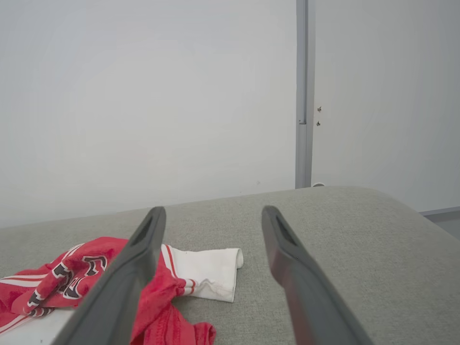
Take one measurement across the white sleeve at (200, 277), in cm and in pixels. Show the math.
Actual size ~ 5.3 cm
Edge pixels: (200, 297), (202, 251)
Size in the image = sqrt((202 - 200)**2 + (297 - 251)**2) = 46 px
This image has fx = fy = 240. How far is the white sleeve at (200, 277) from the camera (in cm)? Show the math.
Distance from the camera = focal length * actual size / size in the image = 240 * 5.3 / 46 = 27.7 cm
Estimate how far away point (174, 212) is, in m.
0.445
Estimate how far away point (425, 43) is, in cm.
58.7
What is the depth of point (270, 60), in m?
0.539
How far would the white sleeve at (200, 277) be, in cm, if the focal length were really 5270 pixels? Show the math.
Distance from the camera = focal length * actual size / size in the image = 5270 * 5.3 / 46 = 607.2 cm
